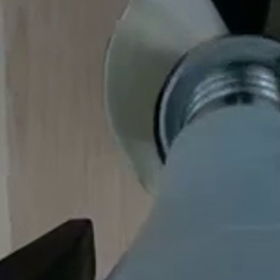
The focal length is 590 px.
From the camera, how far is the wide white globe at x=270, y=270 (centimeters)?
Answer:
7.2cm.
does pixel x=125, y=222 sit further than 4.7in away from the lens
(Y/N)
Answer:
Y.
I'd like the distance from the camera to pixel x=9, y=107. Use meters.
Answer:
0.218m.
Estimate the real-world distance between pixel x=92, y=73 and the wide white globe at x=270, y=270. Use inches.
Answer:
5.8in.
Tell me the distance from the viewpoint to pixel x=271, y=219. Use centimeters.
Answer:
8.0cm.
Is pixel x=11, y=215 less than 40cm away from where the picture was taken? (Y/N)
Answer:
Y.
